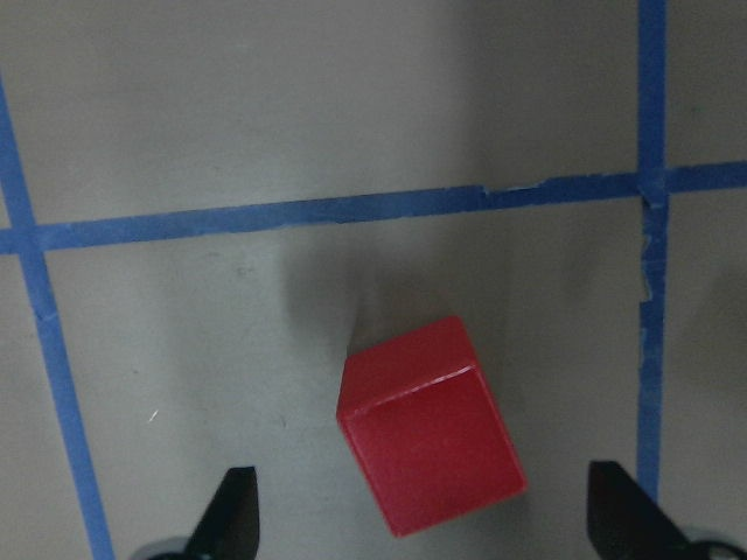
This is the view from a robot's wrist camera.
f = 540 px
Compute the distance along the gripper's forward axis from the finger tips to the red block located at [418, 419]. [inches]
0.3 in
